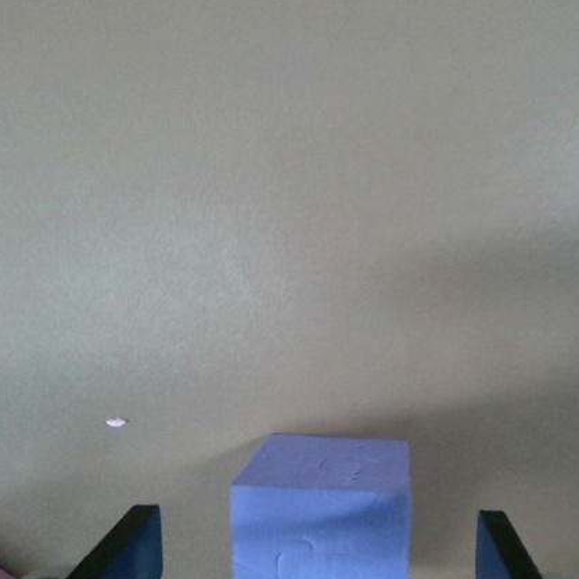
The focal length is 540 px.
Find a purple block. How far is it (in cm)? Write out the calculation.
Position in the image: (323, 543)
Edges: (232, 543), (409, 546)
Size in pixels = sqrt((409 - 232)^2 + (546 - 543)^2) = 177 px
True size: about 5.7 cm
Distance from the camera = focal length * true size / size in pixels = 540 * 5.7 / 177 = 17.4 cm
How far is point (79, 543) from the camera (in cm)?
25.0
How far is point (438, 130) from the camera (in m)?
0.223
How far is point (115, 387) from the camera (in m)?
0.241
